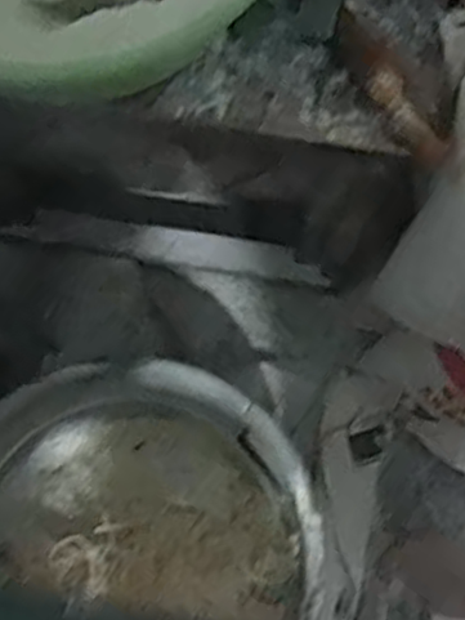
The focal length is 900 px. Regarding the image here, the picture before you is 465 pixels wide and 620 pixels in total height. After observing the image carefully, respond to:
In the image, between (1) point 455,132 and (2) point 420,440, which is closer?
(1) point 455,132

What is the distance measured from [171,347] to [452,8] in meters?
0.605

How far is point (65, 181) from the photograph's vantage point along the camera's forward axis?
3.894 ft

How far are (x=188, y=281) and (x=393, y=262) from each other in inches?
14.80

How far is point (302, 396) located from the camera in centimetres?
119.8

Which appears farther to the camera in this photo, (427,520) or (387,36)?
(427,520)

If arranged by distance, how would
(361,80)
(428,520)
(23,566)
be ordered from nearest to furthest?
(361,80)
(23,566)
(428,520)

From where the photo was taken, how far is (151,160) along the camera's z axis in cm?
114.6

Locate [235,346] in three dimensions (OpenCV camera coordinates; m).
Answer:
(0.004, 0.050, 1.246)

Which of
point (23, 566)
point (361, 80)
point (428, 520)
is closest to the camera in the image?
point (361, 80)

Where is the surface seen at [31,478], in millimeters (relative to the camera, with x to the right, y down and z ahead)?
(-243, 203, 1094)

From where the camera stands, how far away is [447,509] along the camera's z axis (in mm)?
1171

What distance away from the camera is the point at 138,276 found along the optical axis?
4.139 feet

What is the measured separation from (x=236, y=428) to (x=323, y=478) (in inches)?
6.75

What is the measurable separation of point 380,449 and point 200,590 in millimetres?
316

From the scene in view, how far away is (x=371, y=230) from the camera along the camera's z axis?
106.1 cm

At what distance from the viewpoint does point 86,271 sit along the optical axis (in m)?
1.259

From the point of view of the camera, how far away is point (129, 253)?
1.254 m

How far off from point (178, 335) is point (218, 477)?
231 mm

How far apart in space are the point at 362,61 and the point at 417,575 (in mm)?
654

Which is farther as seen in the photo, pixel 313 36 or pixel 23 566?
pixel 23 566

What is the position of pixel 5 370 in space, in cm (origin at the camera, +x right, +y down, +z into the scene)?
(-28.1, 7.5, 112.0)

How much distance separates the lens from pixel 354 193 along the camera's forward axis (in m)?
0.987
